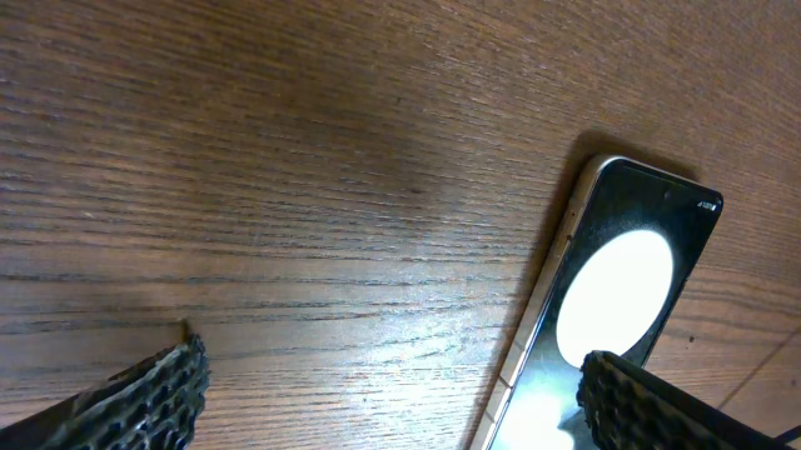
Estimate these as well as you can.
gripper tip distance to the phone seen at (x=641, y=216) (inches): 3.8
